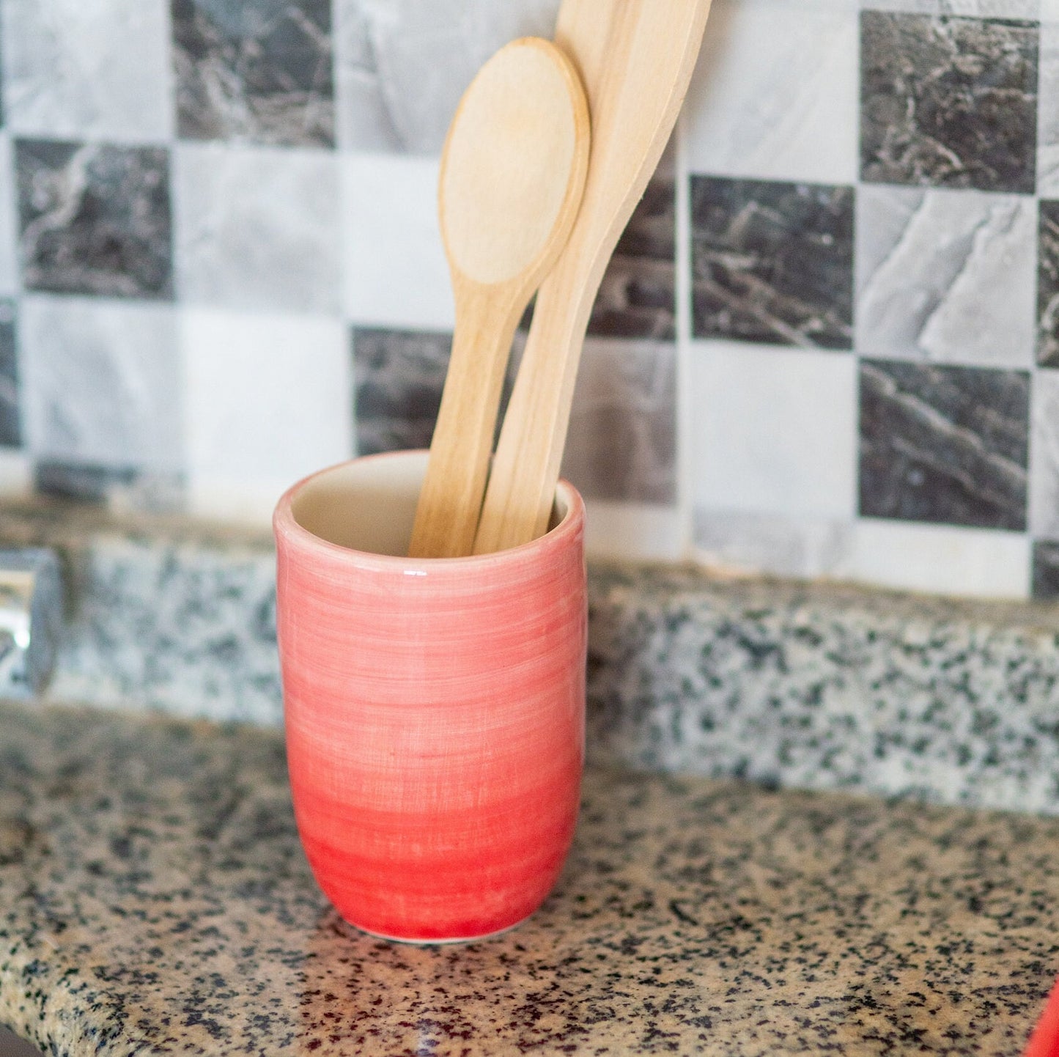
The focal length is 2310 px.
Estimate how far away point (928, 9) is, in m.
0.68
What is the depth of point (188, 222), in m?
0.76
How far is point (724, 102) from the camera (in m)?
0.71
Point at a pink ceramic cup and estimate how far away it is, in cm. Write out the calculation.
Location: (430, 706)
Edge pixels: (388, 456), (464, 938)
Apparent size = sqrt((464 - 388)^2 + (938 - 456)^2) = 488 px
True size ≈ 13.5 cm
Depth = focal length * true size / apparent size = 2310 * 13.5 / 488 = 63.9 cm
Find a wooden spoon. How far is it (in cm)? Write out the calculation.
Location: (497, 257)
Edge pixels: (438, 554), (536, 37)
Apparent size = sqrt((536 - 438)^2 + (554 - 37)^2) = 526 px
True size ≈ 15.0 cm
Depth = focal length * true size / apparent size = 2310 * 15.0 / 526 = 65.9 cm
